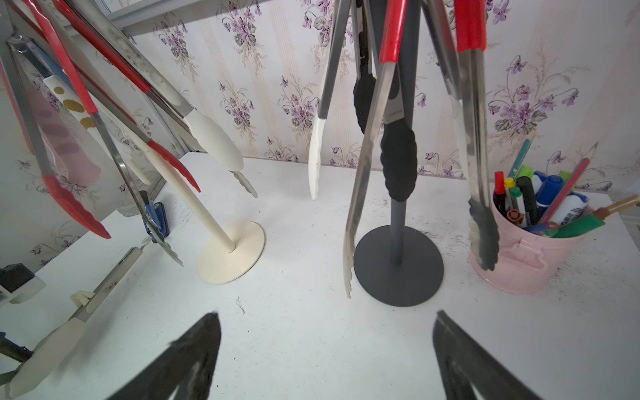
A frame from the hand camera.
**What's the forward offset of the pink cup from the fingertips along the tool axis? (Unit: inches)**
5.4 inches

**What's the sideways correction so the jaws line up with the pink cup? (Unit: inches)**
right by 9.2 inches

